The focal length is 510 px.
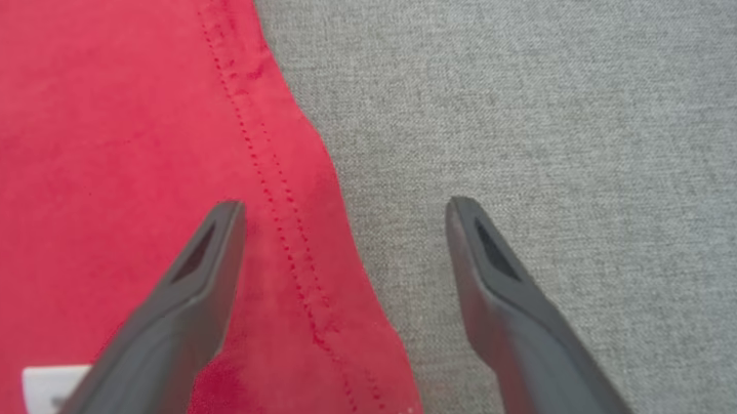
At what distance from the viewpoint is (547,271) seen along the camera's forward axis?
13.0 centimetres

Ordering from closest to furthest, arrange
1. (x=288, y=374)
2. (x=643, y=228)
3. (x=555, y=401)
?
(x=555, y=401)
(x=288, y=374)
(x=643, y=228)

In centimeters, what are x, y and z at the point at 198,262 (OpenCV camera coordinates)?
(-3.2, 1.0, 9.2)

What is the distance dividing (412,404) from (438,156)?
0.219 feet

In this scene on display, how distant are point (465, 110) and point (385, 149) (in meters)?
0.027

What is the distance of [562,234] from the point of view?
13.3 centimetres

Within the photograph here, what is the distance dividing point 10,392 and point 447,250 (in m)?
0.108

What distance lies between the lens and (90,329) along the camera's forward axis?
11.6 cm

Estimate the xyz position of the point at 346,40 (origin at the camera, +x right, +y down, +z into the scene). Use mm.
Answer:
(-7, -53, 157)

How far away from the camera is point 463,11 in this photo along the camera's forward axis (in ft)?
0.533

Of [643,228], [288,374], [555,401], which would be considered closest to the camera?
[555,401]

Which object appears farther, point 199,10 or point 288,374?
point 199,10

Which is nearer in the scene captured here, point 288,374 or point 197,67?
point 288,374

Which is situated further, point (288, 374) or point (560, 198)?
point (560, 198)

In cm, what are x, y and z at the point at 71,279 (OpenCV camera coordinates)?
(-7.3, 1.8, 12.1)

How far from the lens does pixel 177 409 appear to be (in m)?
0.073

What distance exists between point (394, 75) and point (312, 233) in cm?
5.9

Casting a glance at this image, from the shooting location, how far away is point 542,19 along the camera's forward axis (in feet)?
0.529

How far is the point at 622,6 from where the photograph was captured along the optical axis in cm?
16.4

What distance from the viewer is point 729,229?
13.4 cm

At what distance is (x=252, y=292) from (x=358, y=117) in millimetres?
60

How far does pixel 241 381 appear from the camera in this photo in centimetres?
11.2

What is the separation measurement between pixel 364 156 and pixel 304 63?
0.124ft
